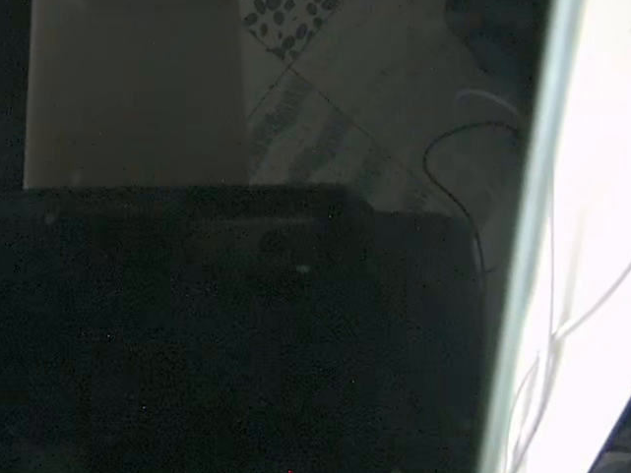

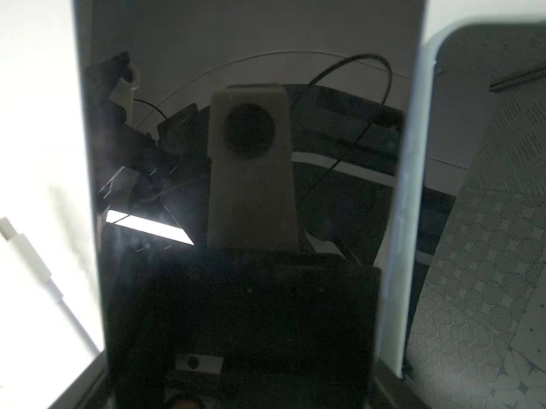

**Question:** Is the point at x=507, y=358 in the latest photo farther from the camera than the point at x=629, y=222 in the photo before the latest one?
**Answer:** Yes

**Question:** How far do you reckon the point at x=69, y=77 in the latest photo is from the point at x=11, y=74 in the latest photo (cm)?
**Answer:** 2.5 centimeters

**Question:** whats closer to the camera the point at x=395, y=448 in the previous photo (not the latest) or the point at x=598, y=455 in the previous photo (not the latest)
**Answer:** The point at x=395, y=448 in the previous photo (not the latest)

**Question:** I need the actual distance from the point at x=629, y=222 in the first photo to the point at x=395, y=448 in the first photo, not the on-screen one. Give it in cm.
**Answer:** 31.0 centimeters

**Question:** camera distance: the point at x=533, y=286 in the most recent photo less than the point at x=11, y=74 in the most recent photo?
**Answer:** No

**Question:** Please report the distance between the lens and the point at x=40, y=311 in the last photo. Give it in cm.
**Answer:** 9.8 centimeters

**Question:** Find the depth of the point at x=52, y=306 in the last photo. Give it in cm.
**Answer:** 9.8 centimeters

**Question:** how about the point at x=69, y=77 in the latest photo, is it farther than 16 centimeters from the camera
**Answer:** No

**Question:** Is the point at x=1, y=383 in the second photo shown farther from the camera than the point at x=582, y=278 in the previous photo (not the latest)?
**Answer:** No

